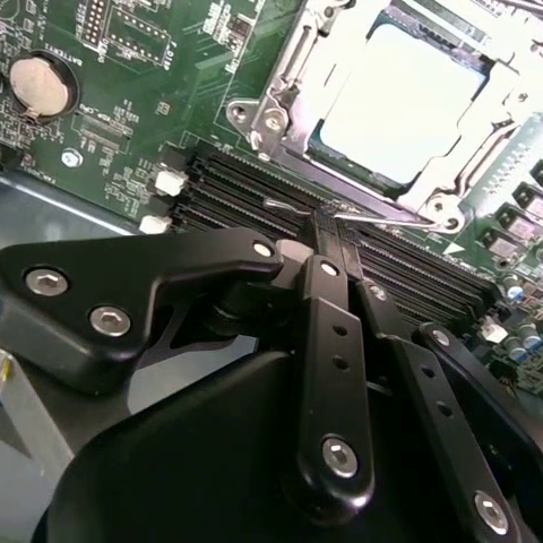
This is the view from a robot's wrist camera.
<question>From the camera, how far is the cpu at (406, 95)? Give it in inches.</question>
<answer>6 in</answer>
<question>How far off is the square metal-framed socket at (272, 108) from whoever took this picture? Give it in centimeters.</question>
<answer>16 cm</answer>
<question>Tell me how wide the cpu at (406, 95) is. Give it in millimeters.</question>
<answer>41 mm</answer>
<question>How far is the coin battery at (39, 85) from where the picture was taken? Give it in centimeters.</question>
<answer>15 cm</answer>
